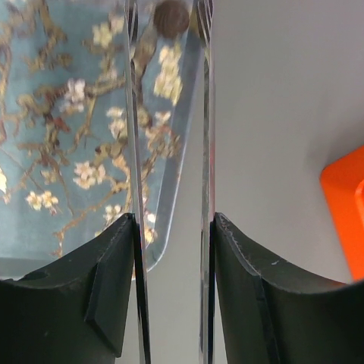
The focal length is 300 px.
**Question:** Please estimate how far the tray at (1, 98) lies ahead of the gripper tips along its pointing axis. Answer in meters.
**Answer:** approx. 0.106 meters

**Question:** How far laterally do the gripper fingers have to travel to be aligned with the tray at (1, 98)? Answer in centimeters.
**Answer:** left: 12.9 centimeters

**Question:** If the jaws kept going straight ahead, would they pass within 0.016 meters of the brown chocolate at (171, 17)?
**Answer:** no

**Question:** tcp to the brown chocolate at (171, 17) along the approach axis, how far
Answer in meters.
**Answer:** approx. 0.163 meters

